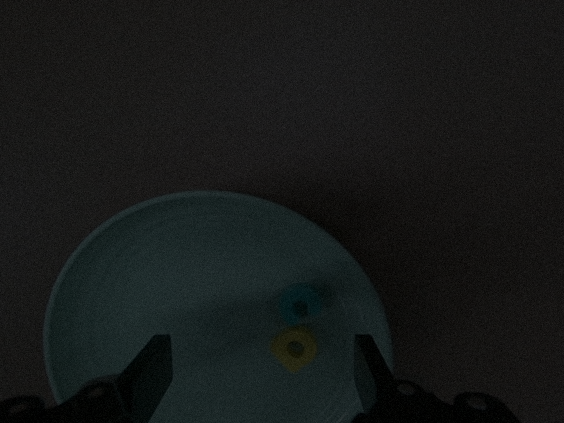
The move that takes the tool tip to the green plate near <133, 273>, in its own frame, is 8.0 centimetres to the left, 2.4 centimetres up and 4.2 centimetres forward.
